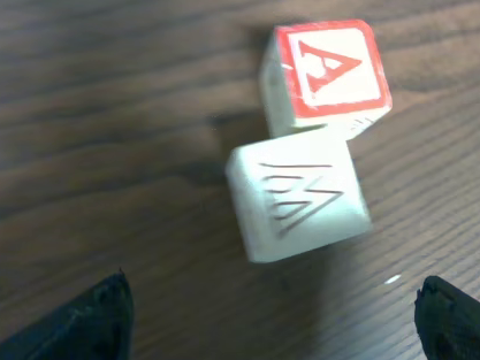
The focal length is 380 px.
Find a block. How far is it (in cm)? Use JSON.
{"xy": [297, 196], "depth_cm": 9.7}
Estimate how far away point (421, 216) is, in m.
0.138
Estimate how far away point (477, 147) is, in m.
0.151
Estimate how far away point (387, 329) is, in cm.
12.5
